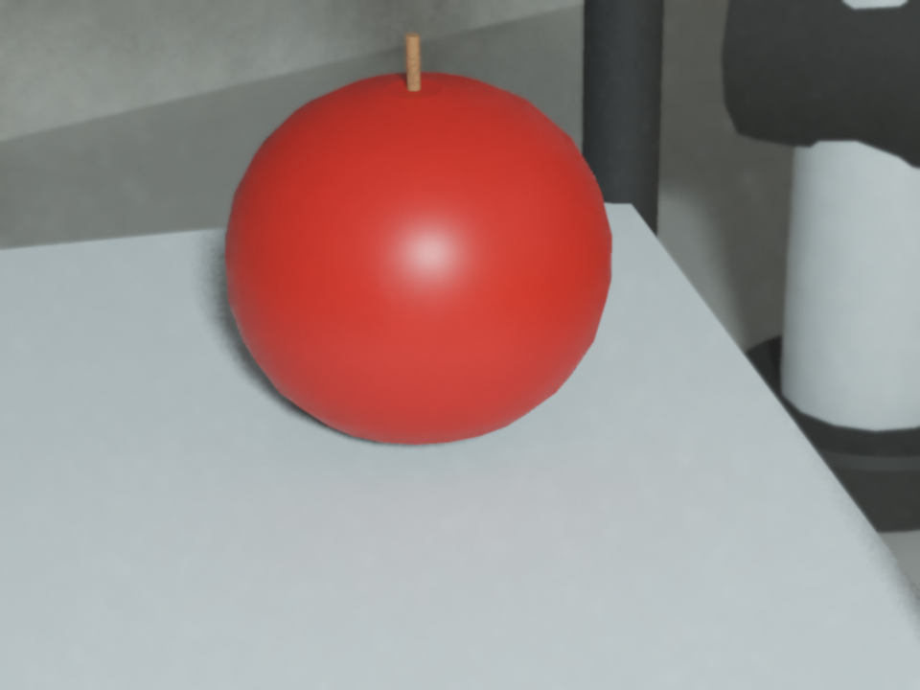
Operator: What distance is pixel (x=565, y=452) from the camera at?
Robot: Around 39.1 cm.
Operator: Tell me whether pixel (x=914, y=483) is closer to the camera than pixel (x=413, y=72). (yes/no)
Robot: No.
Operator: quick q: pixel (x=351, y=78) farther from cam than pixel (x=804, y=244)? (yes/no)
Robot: Yes.
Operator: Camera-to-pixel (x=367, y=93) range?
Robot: Around 37.5 cm.
